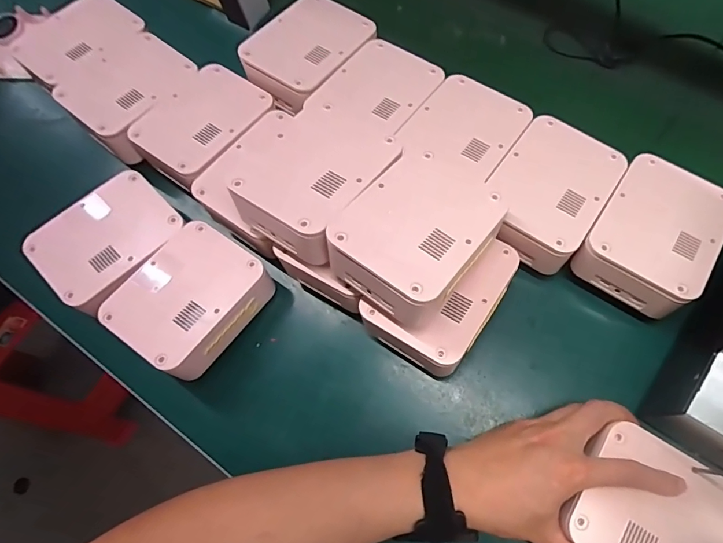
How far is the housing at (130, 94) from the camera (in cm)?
47.1
